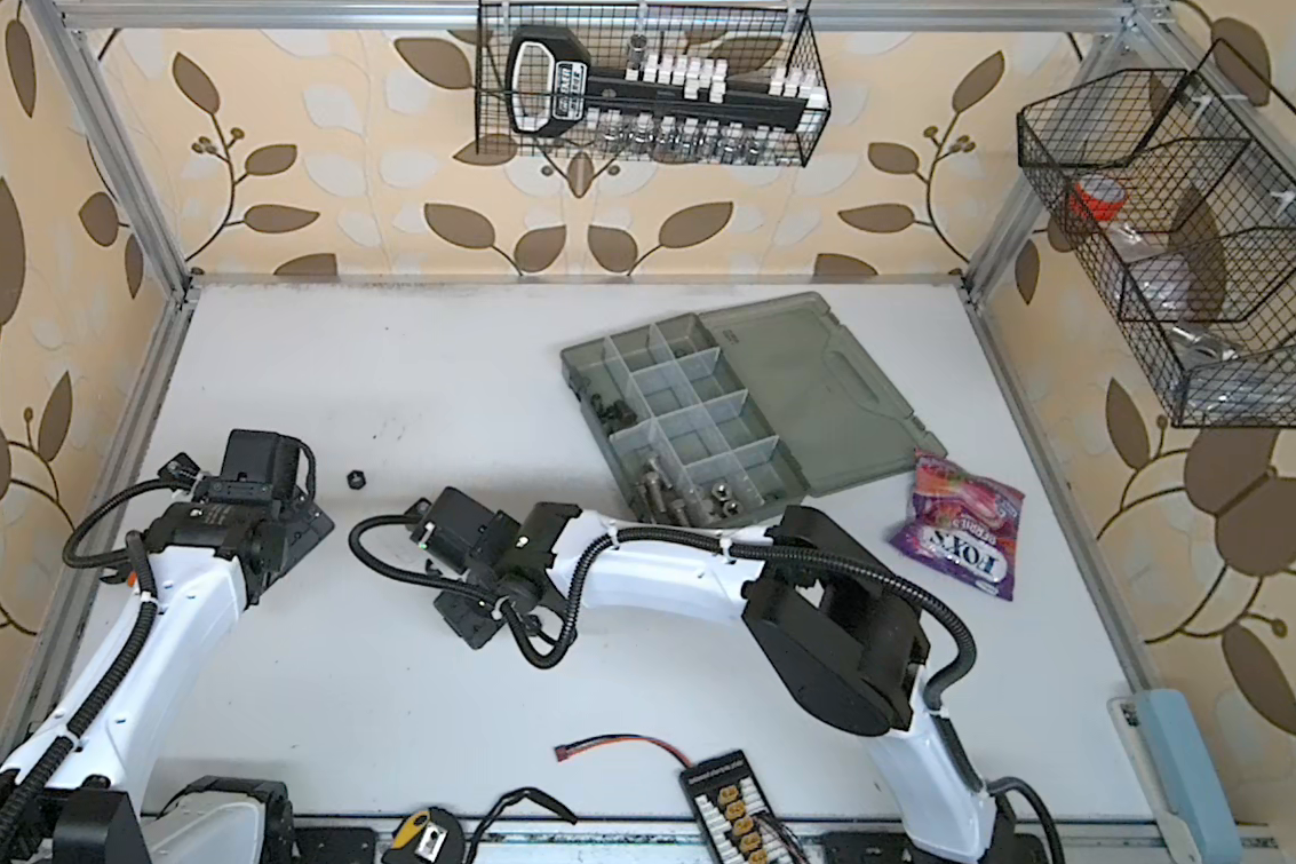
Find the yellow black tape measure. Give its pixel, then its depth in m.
(428, 834), 0.749 m
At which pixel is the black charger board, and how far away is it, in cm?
(733, 809), 77.1 cm
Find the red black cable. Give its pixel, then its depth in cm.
(572, 746), 82.6 cm
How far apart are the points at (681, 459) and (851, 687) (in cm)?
46.6
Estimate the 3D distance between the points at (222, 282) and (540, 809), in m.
0.84
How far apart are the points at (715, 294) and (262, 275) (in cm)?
67.5
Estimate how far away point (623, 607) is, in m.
0.62
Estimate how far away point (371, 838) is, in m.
0.78
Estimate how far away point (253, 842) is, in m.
0.64
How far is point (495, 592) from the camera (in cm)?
68.4
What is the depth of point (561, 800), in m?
0.80
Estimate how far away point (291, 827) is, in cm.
69.9
